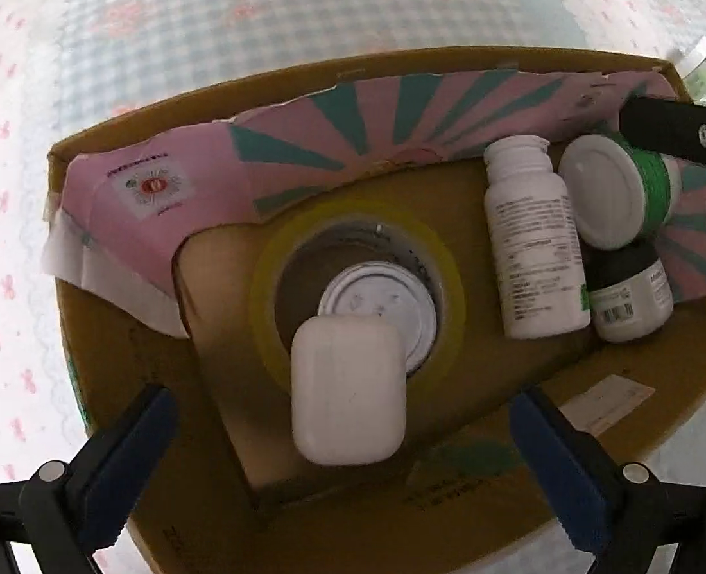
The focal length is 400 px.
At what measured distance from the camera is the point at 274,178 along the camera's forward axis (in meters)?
0.146

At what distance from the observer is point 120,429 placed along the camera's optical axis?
79 mm

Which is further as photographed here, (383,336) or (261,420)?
(261,420)

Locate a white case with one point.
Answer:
(347, 391)

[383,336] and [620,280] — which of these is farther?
[620,280]

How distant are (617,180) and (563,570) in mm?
222

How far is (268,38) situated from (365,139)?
0.343 ft

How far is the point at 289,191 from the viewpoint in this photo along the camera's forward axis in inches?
6.35

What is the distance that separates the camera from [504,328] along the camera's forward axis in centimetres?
18.7

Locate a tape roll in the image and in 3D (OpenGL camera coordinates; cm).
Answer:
(275, 262), at (-3.1, 1.0, -15.5)

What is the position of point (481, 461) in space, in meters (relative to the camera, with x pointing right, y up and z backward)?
(0.054, -0.072, -0.145)

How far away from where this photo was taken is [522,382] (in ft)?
0.619

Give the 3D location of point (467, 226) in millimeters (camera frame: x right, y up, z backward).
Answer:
(59, 31, -193)

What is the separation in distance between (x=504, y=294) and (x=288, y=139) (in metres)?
0.125

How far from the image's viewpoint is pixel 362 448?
5.32 inches

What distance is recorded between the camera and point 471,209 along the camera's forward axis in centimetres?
19.5

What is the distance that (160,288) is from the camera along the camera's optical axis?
0.152 meters

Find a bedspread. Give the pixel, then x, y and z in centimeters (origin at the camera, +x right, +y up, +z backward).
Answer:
(217, 12), at (-7.9, 16.3, -18.1)

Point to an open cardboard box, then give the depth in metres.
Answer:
(474,500), 0.122 metres

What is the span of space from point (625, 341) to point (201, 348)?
22.4cm
